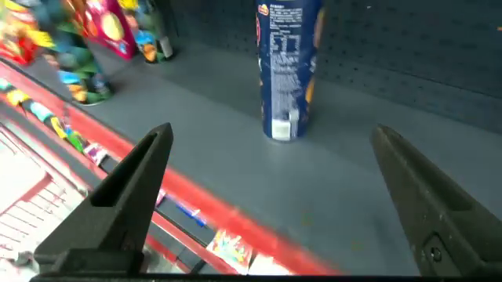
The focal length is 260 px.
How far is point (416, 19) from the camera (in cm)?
33.8
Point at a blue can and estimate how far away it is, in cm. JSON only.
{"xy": [289, 66], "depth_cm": 25.4}
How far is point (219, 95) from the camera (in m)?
0.457
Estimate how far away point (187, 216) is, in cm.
74.4
